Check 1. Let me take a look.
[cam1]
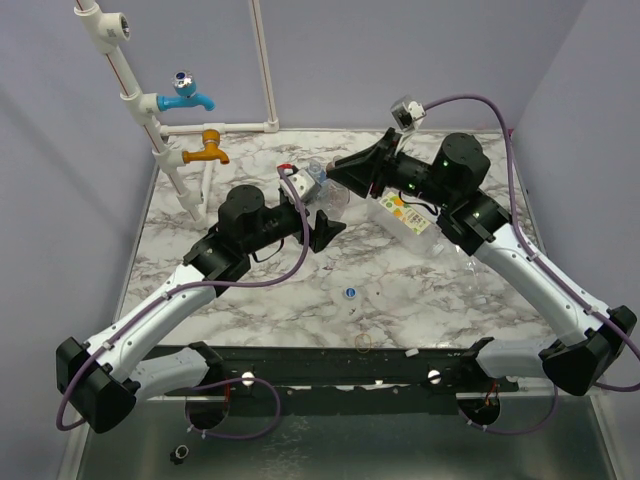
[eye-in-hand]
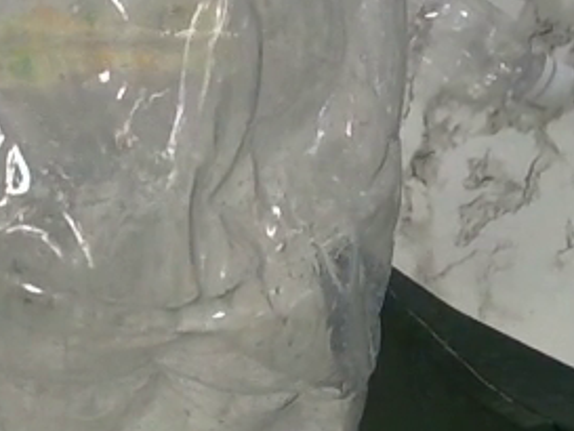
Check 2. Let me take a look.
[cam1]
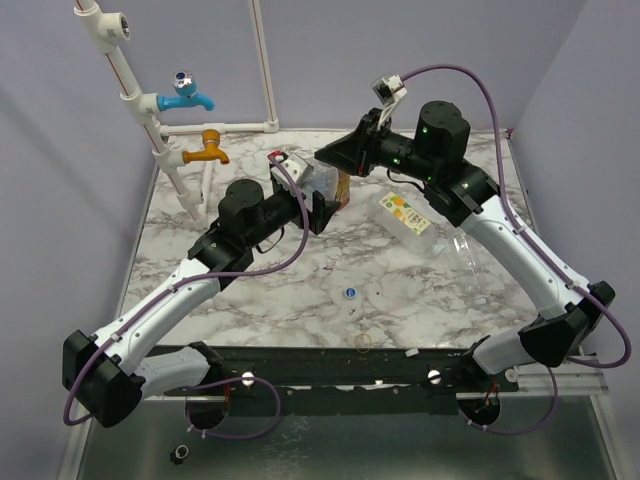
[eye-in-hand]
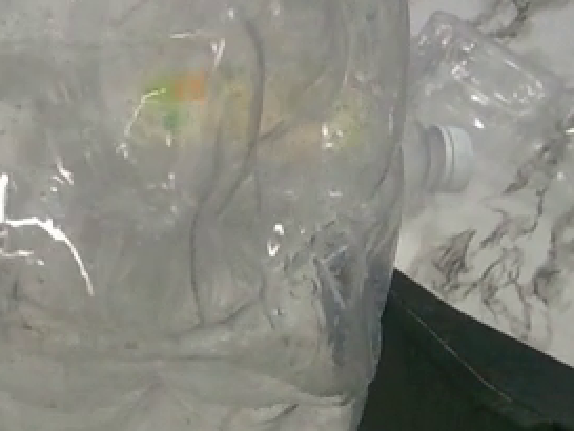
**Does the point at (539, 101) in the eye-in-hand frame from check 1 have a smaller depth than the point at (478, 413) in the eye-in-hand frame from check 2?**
No

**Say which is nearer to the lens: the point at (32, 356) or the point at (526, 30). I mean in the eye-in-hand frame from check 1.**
The point at (32, 356)

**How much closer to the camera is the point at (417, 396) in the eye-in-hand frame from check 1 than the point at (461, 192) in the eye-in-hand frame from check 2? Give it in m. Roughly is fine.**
0.45m

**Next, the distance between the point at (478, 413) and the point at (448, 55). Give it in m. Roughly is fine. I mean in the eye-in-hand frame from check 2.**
Approx. 0.56m

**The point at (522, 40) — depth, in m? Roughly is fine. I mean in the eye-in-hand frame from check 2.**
Approx. 0.65m

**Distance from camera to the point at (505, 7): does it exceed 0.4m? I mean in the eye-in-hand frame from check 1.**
Yes

